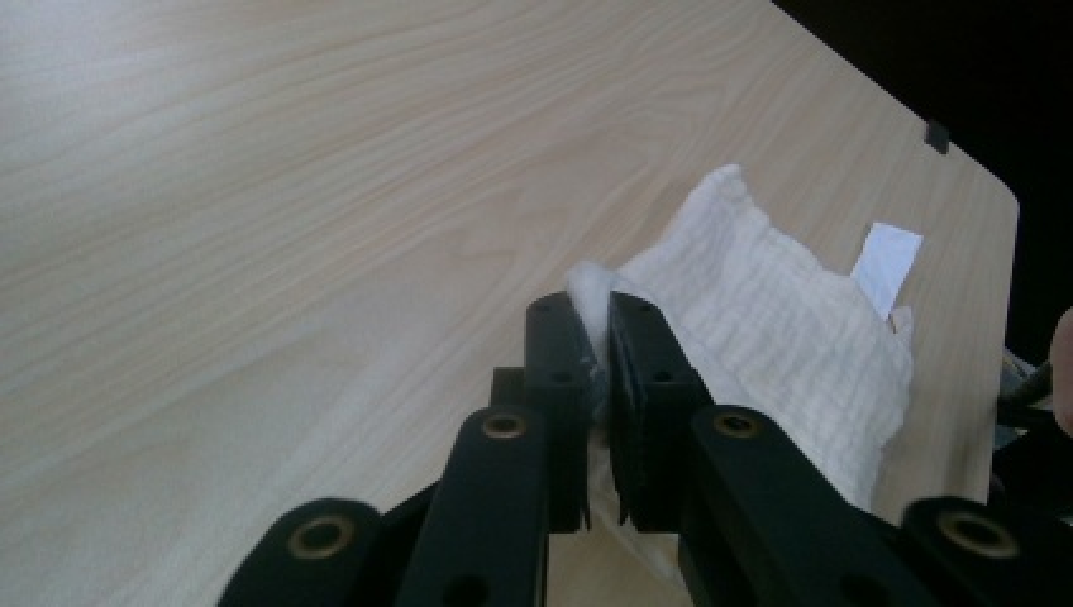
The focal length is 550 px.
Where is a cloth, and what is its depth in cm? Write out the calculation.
Position in the image: (795, 352)
Endpoints: (645, 251), (907, 398)
Apparent size = √((907 - 645)² + (398 - 251)²) = 300 px
Real size ≈ 14.7 cm
Distance = focal length × real size / apparent size = 550 × 14.7 / 300 = 26.9 cm
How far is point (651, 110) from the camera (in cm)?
33.2
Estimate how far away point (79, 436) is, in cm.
14.8
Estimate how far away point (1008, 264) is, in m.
0.394
